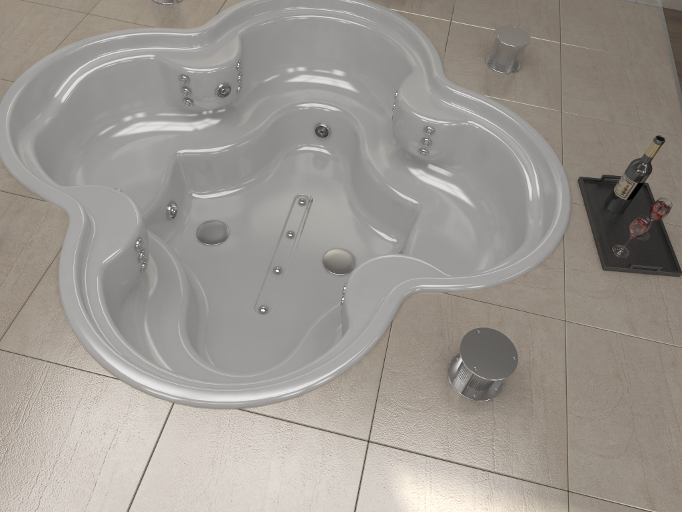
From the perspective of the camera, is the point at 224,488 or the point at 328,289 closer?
the point at 224,488

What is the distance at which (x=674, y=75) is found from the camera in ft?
8.43

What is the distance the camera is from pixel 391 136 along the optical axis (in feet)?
8.96

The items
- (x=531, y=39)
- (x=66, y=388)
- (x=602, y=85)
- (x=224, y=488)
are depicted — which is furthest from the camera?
(x=531, y=39)

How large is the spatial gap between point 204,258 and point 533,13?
6.26ft

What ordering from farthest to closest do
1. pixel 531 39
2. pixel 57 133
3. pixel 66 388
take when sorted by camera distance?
1. pixel 531 39
2. pixel 57 133
3. pixel 66 388

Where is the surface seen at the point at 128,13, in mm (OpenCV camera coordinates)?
(-905, -1033, 2512)

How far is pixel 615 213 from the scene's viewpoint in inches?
79.4

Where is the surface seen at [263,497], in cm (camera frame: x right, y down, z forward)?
(-18, 56, 137)

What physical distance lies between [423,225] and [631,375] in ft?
3.40

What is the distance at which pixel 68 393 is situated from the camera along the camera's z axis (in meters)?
1.49

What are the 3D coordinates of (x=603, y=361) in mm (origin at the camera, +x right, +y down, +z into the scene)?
(742, 297, 1673)

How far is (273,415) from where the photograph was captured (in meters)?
1.50

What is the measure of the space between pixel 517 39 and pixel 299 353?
5.04ft

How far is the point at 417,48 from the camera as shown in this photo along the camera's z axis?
2.58m

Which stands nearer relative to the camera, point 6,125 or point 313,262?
point 6,125

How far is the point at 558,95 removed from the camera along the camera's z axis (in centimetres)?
242

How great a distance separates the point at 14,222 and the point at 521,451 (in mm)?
1593

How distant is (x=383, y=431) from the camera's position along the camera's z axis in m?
1.49

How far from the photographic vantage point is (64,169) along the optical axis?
2381 millimetres

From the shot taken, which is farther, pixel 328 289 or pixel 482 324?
pixel 328 289

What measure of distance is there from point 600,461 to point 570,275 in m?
0.59

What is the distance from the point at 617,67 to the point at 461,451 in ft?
6.33
